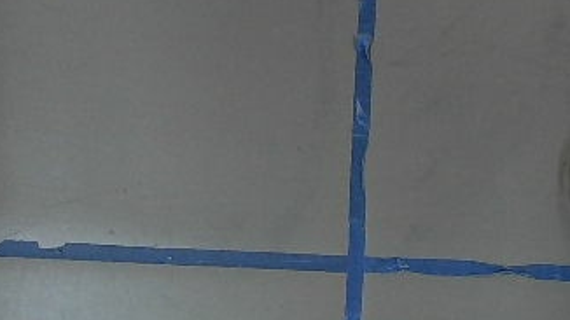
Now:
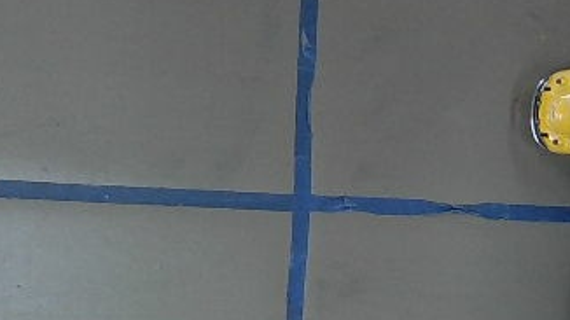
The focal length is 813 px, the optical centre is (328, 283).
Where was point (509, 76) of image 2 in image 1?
[558, 140]
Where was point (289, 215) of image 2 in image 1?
[344, 276]
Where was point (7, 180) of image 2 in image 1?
[76, 243]
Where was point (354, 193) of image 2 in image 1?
[406, 254]
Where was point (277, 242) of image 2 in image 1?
[332, 302]
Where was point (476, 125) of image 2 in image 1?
[526, 188]
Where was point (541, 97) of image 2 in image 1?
out of view
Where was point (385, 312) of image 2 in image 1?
out of view
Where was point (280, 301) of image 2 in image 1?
out of view
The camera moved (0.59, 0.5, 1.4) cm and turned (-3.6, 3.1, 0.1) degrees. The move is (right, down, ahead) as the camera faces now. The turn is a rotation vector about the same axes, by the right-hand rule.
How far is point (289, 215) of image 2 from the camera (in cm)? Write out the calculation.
Match in image 1: (344, 276)
Lens distortion: small
Corrected for the turn = (344, 276) rotated by (3.6, -3.1, -0.1) degrees = (300, 225)
Disparity in x = 300 − 289 = 11 px
Pixels from centre = 300 − 328 = -28 px
Depth = (focal length × move right − pixels from centre × move ahead) / disparity = (813 × 0.59 − (-28) × 1.4) / 11 = (479.67 − (-39.2)) / 11 = 518.87 / 11 = 47.2 cm
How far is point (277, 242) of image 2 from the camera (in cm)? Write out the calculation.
Match in image 1: (332, 302)
Lens distortion: small
Corrected for the turn = (332, 302) rotated by (3.6, -3.1, -0.1) degrees = (288, 251)
Disparity in x = 288 − 277 = 11 px
Pixels from centre = 288 − 328 = -40 px
Depth = (focal length × move right − pixels from centre × move ahead) / disparity = (813 × 0.59 − (-40) × 1.4) / 11 = (479.67 − (-56)) / 11 = 535.67 / 11 = 48.7 cm
